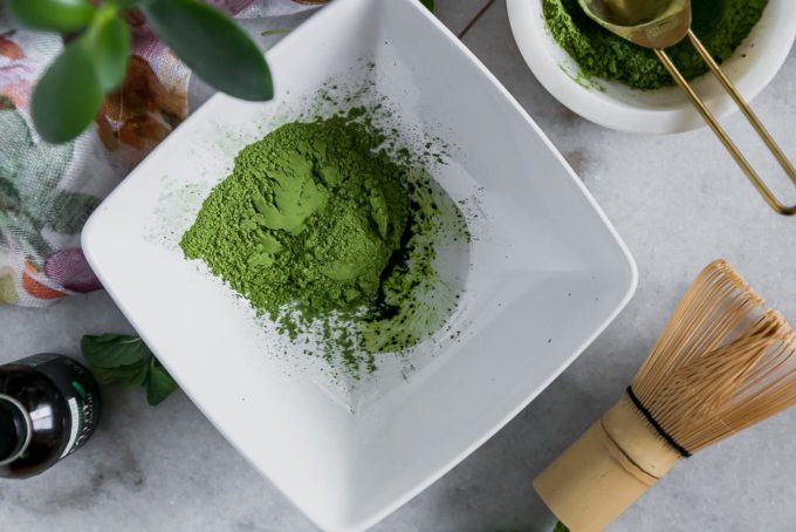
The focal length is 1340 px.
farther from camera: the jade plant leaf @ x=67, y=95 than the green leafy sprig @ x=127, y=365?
No.
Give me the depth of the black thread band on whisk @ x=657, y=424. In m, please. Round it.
Approx. 0.52 m.
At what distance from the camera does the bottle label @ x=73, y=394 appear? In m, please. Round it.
Approx. 0.53 m.
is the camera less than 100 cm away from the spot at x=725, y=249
Yes.
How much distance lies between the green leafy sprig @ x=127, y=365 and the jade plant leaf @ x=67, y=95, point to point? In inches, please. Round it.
Approx. 7 in.
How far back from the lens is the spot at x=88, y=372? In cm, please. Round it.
Approx. 56 cm.
